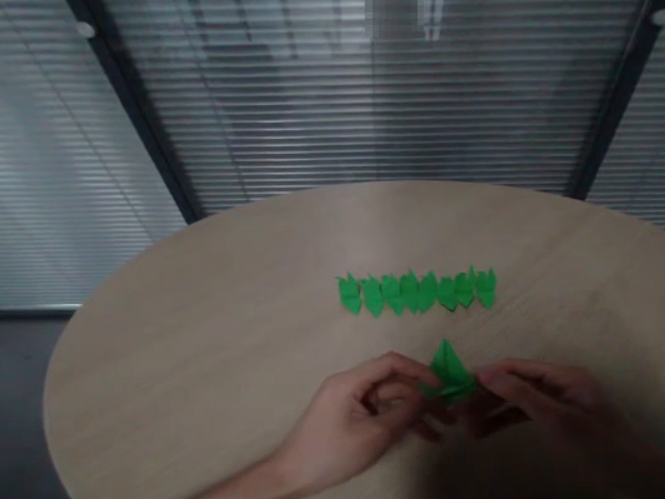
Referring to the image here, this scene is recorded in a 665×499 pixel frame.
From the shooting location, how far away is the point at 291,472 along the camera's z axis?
0.216 meters

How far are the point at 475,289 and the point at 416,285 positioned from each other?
0.073 m

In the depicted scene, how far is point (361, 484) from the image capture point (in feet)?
0.843

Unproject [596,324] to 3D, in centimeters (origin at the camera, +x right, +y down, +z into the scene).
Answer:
(29.8, 11.1, 39.5)

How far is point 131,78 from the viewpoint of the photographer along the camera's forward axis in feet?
3.403

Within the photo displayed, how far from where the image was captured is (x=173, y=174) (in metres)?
1.176

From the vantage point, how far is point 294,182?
4.053ft

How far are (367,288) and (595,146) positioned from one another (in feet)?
2.929

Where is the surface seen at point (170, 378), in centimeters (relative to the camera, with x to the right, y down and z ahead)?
(-15.6, 16.8, 38.4)

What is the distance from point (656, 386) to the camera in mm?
312

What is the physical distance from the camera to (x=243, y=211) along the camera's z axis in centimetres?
79.2

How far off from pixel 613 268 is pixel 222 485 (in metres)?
0.547

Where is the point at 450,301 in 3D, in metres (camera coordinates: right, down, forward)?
(0.141, 0.081, 0.447)

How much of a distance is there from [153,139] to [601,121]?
3.634 feet

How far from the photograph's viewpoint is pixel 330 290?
0.497 metres

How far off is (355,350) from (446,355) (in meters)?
0.159

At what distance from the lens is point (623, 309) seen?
41.5cm
